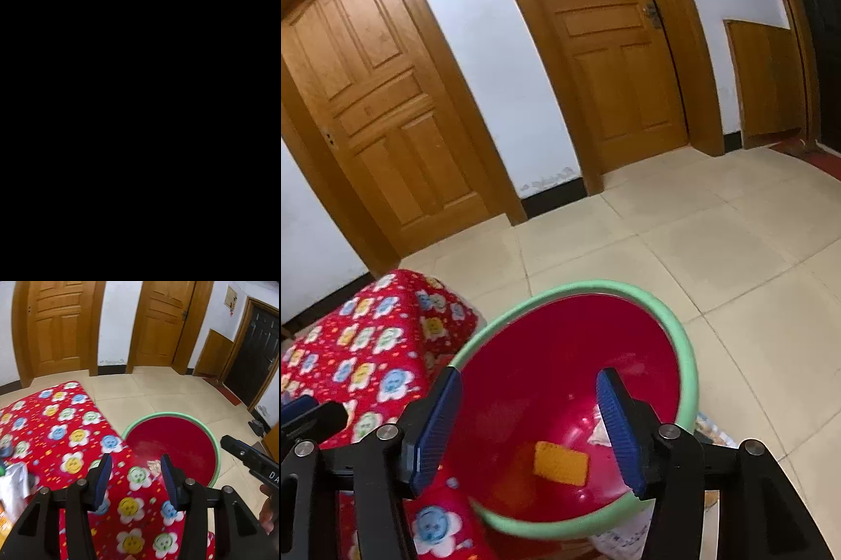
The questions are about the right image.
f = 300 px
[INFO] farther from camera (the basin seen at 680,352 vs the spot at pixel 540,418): The spot at pixel 540,418.
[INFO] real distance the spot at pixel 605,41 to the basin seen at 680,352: 177.5 cm.
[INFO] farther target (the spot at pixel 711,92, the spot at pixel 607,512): The spot at pixel 711,92.
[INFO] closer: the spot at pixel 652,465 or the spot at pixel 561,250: The spot at pixel 652,465.
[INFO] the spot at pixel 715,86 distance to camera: 133.6 cm.
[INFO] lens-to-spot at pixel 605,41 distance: 129.0 cm.
